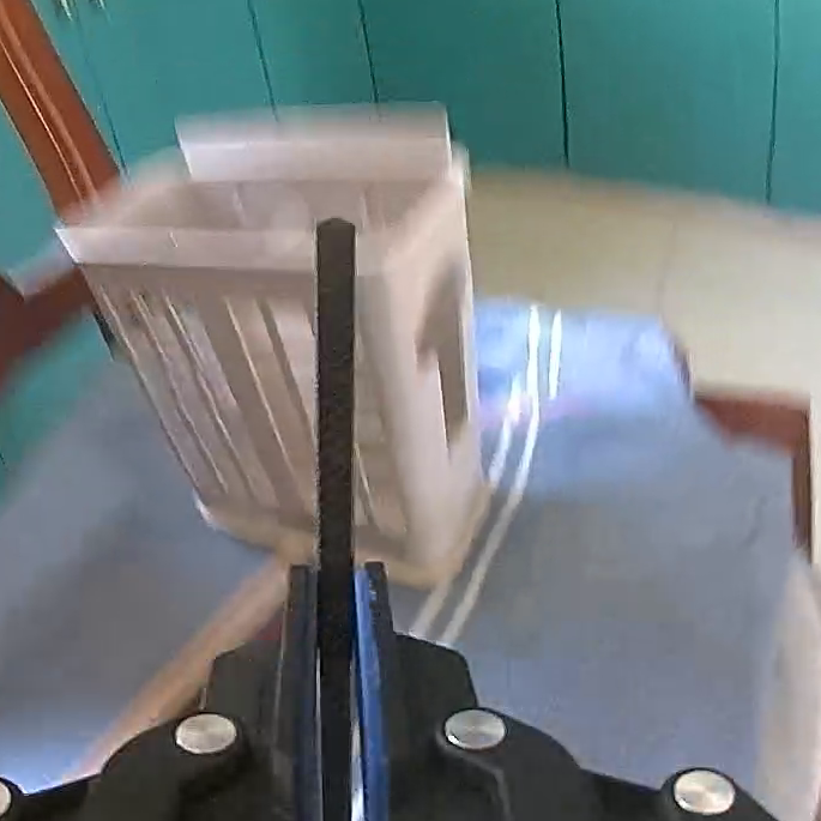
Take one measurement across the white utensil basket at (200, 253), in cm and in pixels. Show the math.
Physical span ≈ 19.7 cm
Edges: (257, 118), (284, 557)
Span in pixels = √((284 − 257)² + (557 − 118)²) = 440 px
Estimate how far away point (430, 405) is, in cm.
26.0
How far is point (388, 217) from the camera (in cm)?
28.2
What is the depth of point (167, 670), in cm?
29.3
